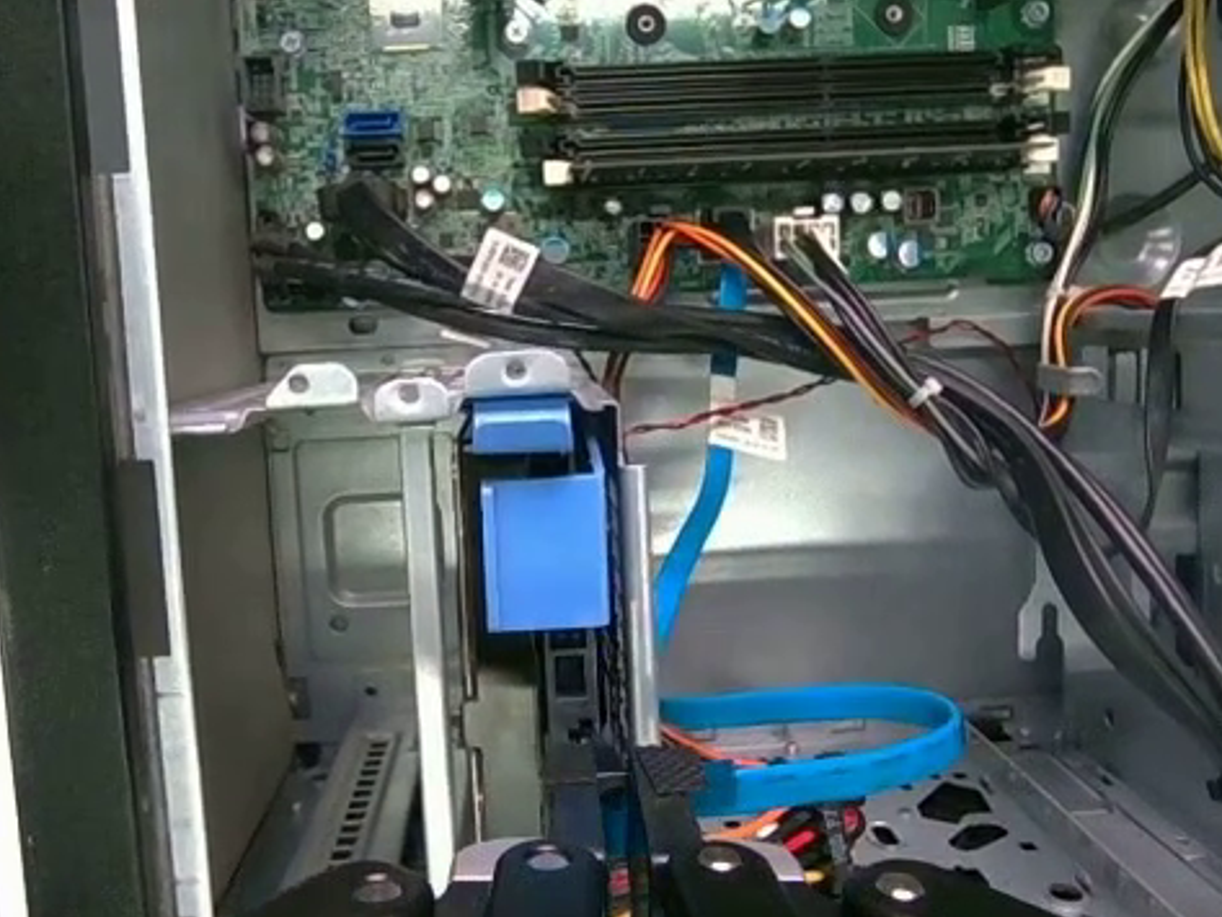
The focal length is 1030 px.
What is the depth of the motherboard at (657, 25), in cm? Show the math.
Real size ≈ 24.4 cm
Edges: (238, 25), (1055, 25)
Apparent size = 1055 - 238 = 817 px
Depth = focal length · real size / apparent size = 1030 · 24.4 / 817 = 30.8 cm
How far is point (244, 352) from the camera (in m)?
0.30
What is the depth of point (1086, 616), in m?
0.22
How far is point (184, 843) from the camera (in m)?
0.17
